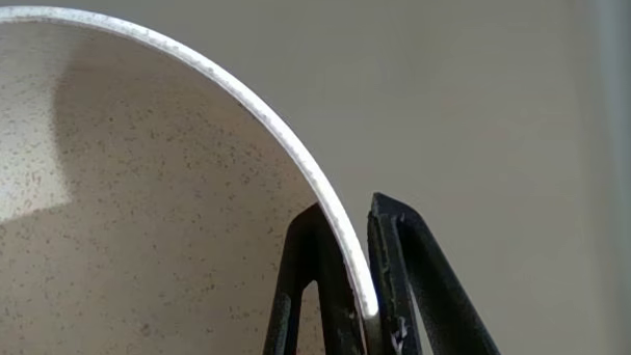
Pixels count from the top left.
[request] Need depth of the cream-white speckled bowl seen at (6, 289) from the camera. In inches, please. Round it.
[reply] About 7 in
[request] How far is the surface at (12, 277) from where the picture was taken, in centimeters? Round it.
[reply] About 18 cm
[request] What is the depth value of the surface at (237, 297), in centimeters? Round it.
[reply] About 17 cm
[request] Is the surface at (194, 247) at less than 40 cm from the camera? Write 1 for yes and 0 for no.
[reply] 1
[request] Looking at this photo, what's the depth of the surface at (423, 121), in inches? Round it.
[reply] About 12 in
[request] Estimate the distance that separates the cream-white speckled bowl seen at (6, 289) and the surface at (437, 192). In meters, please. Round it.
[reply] About 0.19 m
